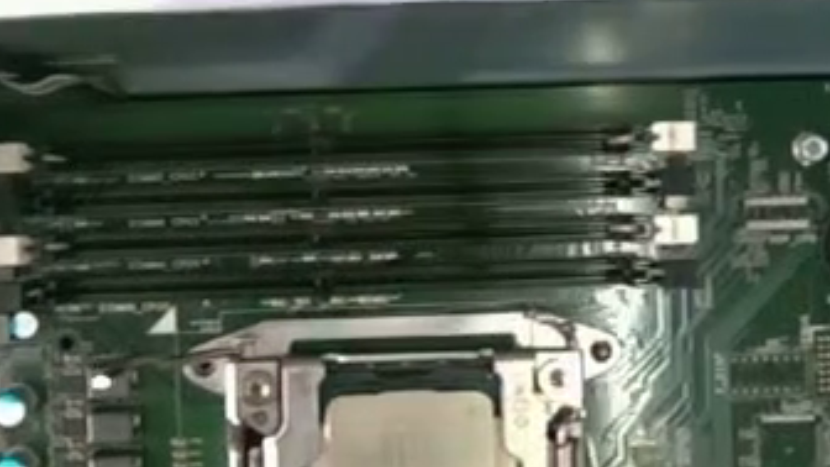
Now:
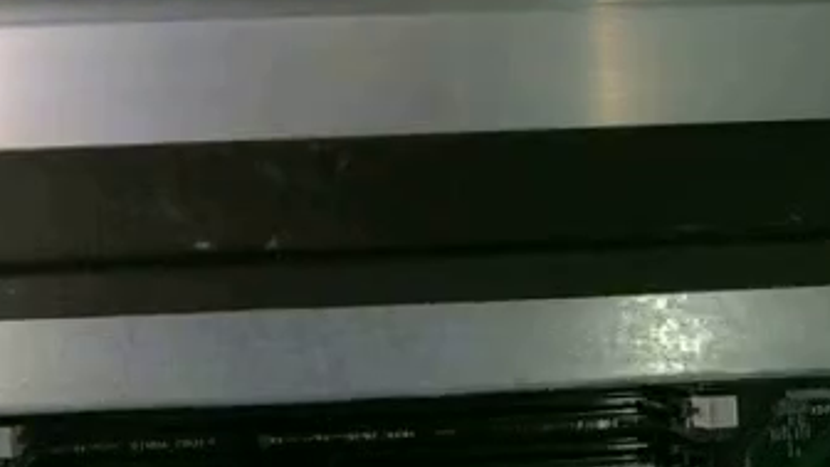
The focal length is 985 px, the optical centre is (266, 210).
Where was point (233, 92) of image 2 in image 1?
out of view
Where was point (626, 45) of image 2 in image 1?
out of view
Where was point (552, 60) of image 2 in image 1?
out of view
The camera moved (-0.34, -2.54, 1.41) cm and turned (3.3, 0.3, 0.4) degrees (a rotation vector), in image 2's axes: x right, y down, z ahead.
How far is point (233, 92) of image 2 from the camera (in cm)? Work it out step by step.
In image 1: out of view, so can't triangulate
Depth by eye ≈ 24.5 cm
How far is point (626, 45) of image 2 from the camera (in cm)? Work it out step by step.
In image 1: out of view, so can't triangulate
Depth by eye ≈ 24.9 cm
